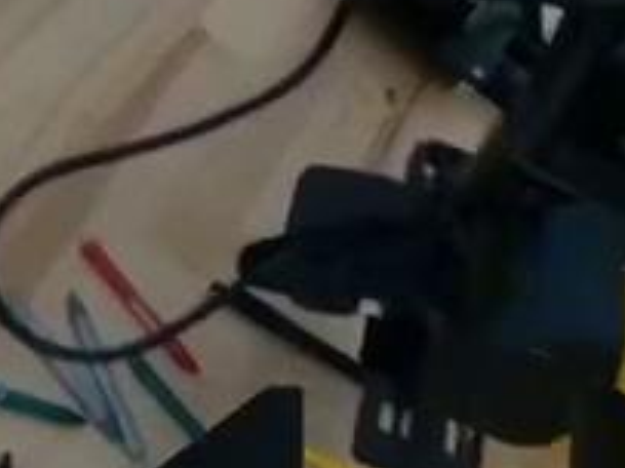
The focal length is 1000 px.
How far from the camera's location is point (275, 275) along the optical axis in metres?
0.431

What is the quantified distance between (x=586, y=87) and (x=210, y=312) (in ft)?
0.862

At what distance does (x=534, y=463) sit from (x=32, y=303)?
30.0cm

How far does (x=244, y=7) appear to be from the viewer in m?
0.650

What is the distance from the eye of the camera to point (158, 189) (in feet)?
1.810

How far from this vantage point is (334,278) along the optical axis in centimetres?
42.3

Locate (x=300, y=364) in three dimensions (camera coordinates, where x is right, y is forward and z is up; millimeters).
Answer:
(-6, 540, -71)

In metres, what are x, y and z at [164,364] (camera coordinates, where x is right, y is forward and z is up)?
(-0.073, 0.502, -0.066)

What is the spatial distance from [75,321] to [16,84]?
0.458ft

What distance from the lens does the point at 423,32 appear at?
27.76 inches

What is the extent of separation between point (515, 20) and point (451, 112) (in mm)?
88

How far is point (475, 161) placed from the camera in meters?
0.402

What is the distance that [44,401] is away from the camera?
46.2 centimetres

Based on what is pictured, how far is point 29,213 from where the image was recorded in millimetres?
510

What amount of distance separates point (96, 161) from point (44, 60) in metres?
0.067

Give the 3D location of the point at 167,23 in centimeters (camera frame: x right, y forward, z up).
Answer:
(-8.7, 61.4, 12.8)

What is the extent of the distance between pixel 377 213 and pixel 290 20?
0.274 meters

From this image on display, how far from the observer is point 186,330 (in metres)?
0.518
